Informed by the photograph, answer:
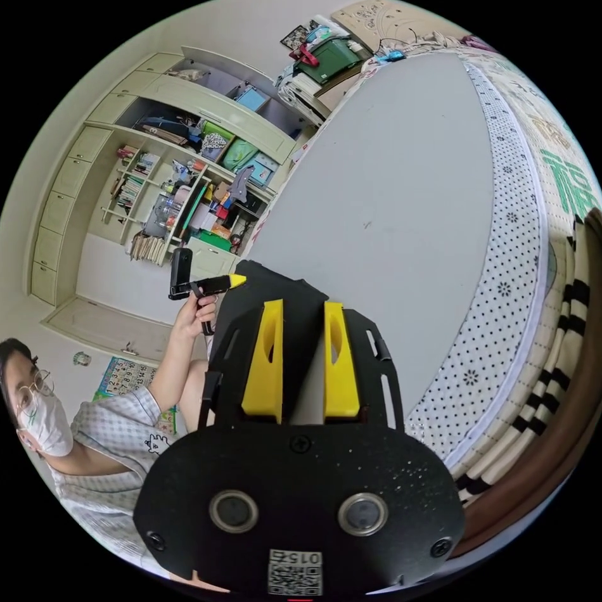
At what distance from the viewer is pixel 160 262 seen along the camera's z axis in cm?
154.0

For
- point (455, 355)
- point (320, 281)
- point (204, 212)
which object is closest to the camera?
point (455, 355)

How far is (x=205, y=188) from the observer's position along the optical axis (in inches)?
61.53

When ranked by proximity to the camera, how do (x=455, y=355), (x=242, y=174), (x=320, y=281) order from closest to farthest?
(x=455, y=355) → (x=320, y=281) → (x=242, y=174)

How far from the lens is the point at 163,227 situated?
1.60 meters

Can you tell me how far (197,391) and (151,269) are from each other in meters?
2.43

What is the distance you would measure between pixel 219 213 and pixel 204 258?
0.64 metres

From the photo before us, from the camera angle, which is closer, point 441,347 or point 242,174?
point 441,347

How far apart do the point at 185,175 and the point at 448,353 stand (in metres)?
2.50

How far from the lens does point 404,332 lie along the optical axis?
11.3 cm

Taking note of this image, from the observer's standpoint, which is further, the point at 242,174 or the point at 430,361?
the point at 242,174

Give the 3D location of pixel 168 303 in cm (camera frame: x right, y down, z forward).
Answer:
(-196.4, 3.0, 222.4)

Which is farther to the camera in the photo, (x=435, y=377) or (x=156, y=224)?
(x=156, y=224)

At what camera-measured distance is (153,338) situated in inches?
75.22

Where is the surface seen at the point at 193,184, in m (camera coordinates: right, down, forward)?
(-1.194, -1.314, 1.531)

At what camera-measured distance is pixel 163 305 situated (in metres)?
2.19

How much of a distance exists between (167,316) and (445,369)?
10.065 feet

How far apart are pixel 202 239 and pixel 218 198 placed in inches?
20.07

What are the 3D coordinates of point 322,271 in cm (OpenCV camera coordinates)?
(2.5, -3.3, 19.9)

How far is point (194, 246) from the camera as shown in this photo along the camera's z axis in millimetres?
1707

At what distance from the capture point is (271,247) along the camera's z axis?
328 millimetres

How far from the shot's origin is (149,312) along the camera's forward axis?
2092 mm

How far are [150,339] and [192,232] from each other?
5.000ft
